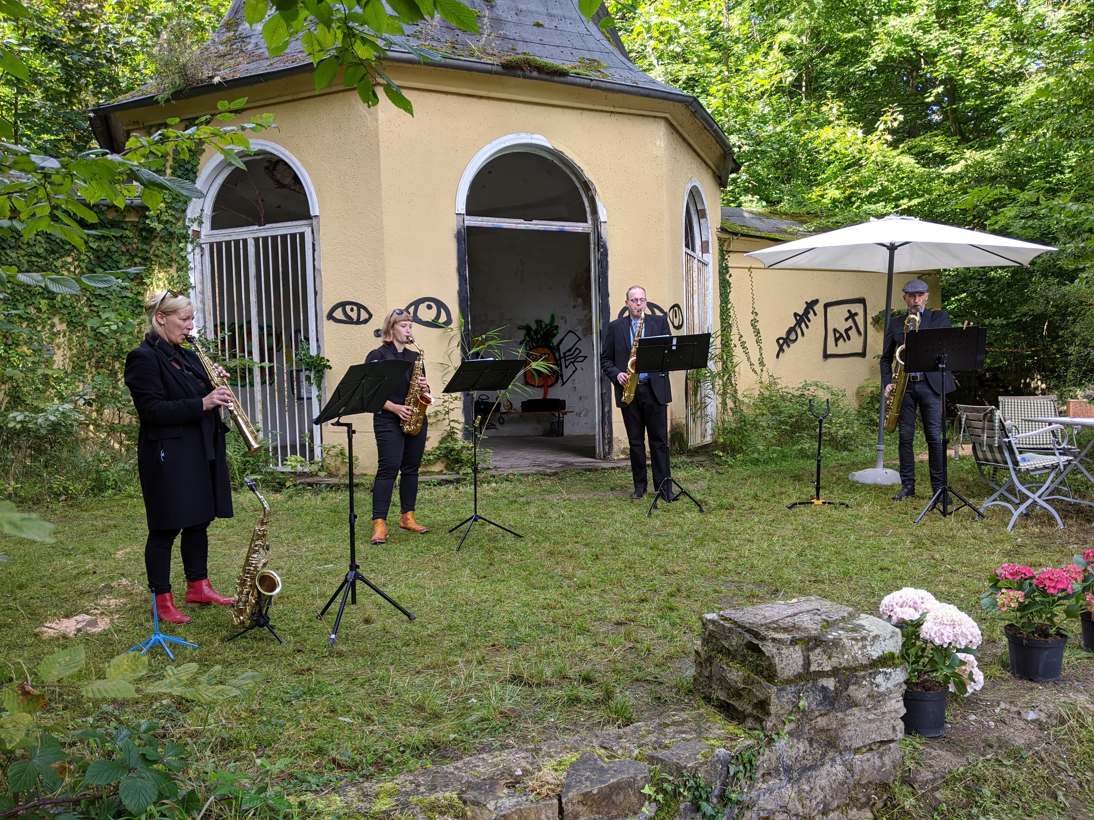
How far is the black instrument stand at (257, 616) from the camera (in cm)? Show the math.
Edge pixels: (224, 642), (284, 642)
Real size ≈ 32.5 cm
Size in pixels = 284 − 224 = 60 px
Focal length ≈ 760 px
Distance = focal length × real size ÷ size in pixels = 760 × 32.5 ÷ 60 = 411.7 cm
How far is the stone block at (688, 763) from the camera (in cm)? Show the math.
Edge pixels: (645, 754), (727, 774)
Real size ≈ 29.3 cm
Size in pixels = √((727 − 645)² + (774 − 754)²) = 84 px
Distance = focal length × real size ÷ size in pixels = 760 × 29.3 ÷ 84 = 265.1 cm
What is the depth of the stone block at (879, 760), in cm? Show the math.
Edge pixels: (852, 775), (901, 758)
Real size ≈ 20.8 cm
Size in pixels = √((901 − 852)² + (775 − 758)²) = 52 px
Distance = focal length × real size ÷ size in pixels = 760 × 20.8 ÷ 52 = 304.0 cm
